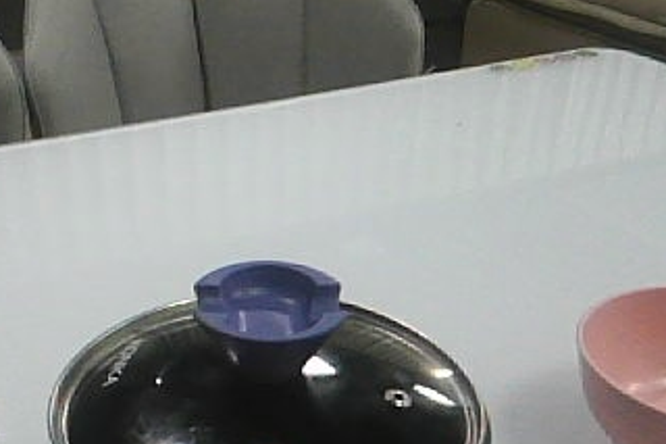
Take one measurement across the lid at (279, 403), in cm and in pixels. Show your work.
Actual span ~ 16.7 cm
Endpoints: (53, 434), (464, 379)
Span in pixels = sqrt((464 - 53)**2 + (434 - 379)**2) = 415 px
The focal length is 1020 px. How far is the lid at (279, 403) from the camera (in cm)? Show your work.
Depth = focal length * actual span / span in pixels = 1020 * 16.7 / 415 = 41.0 cm
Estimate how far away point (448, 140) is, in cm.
90.1
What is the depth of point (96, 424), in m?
0.396
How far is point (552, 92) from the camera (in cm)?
100.2
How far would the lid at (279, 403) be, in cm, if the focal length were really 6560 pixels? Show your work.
Depth = focal length * actual span / span in pixels = 6560 * 16.7 / 415 = 264.0 cm
